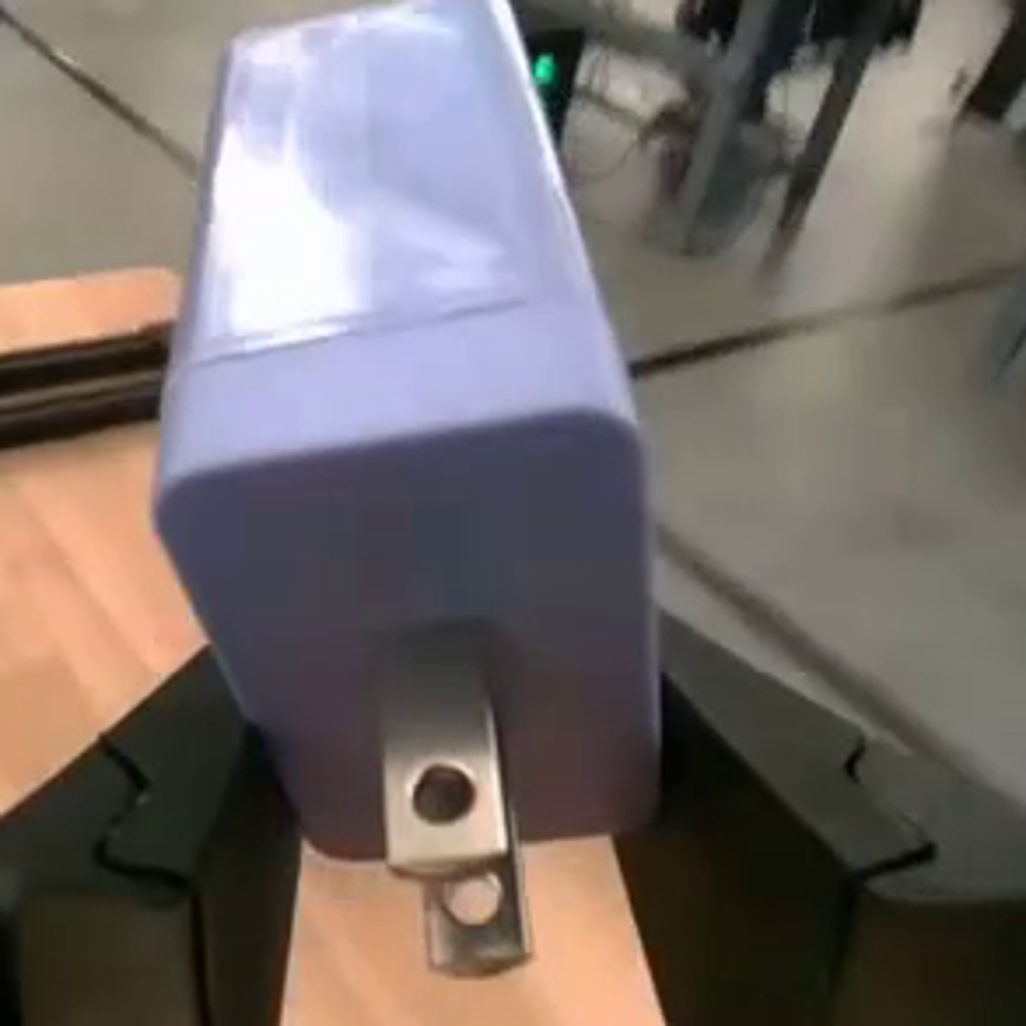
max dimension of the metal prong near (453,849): 0.024m
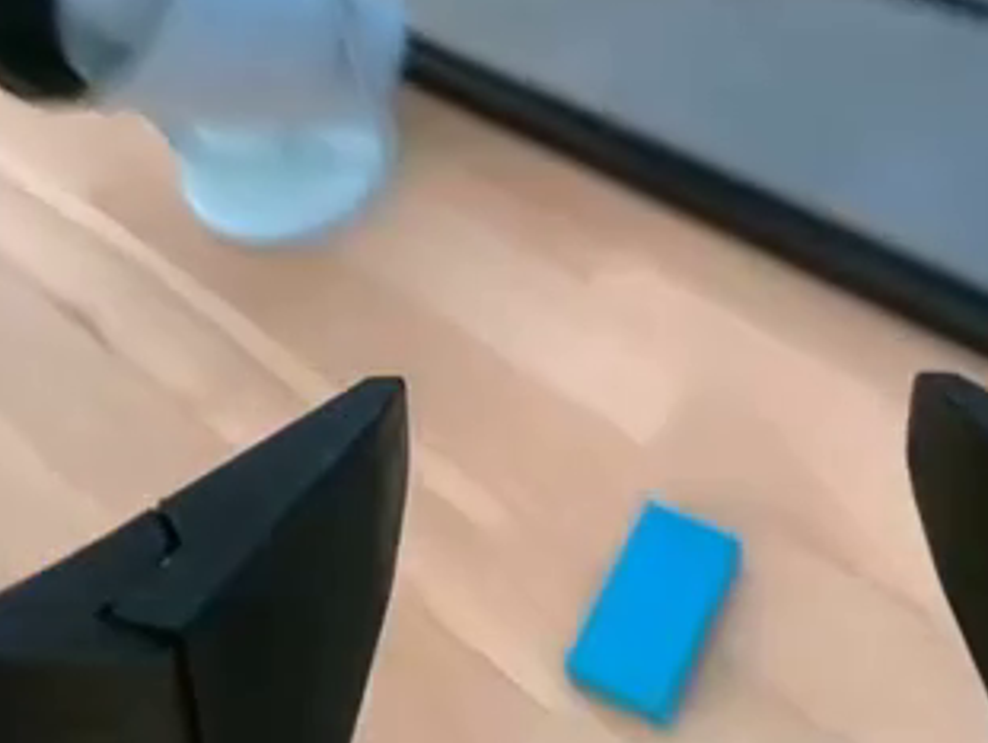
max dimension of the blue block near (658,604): 0.063m
